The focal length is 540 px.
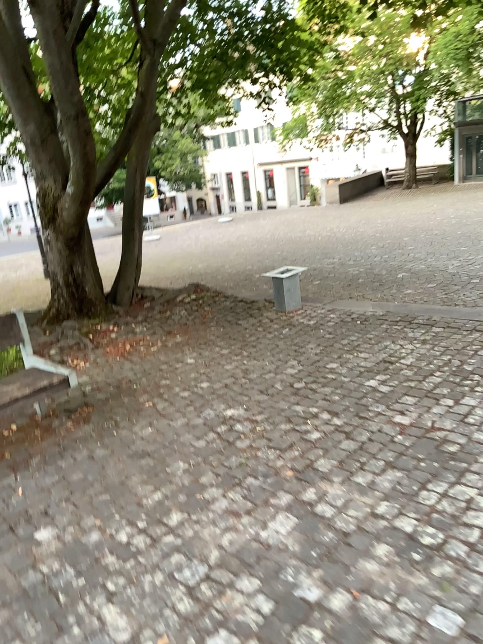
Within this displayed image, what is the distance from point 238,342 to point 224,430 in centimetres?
162

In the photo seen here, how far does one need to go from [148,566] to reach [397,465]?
3.98 ft

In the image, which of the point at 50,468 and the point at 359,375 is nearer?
the point at 50,468

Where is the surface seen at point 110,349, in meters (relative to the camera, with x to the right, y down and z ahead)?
(-1.21, 0.27, 4.91)

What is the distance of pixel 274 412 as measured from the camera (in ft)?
10.7

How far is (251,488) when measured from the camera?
99.0 inches

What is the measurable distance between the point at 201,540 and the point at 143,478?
0.63m

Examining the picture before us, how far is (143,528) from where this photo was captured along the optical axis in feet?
7.62

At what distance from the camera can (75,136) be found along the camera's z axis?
14.7 feet

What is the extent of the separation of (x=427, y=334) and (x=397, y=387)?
108cm

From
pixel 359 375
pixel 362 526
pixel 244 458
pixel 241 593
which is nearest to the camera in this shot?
pixel 241 593

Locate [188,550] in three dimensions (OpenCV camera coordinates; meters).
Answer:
(-0.22, 0.93, 2.15)

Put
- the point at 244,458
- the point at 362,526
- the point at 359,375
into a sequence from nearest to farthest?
the point at 362,526
the point at 244,458
the point at 359,375

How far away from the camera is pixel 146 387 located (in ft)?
12.9

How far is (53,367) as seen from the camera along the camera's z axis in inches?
126

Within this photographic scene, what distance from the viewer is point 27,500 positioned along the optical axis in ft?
8.70

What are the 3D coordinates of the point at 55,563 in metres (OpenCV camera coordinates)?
(-0.76, 0.99, 2.18)

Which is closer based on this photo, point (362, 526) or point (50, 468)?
point (362, 526)

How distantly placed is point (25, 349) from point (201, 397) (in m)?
1.19

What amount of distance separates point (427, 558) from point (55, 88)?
427cm

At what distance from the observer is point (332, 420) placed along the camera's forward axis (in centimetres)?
307

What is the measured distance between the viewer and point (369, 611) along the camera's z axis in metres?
1.76
